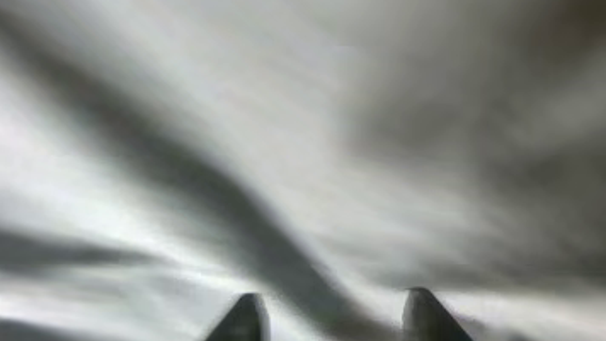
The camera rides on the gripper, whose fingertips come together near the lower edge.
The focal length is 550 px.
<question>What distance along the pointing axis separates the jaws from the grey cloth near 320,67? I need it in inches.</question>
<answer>2.6 inches.</answer>
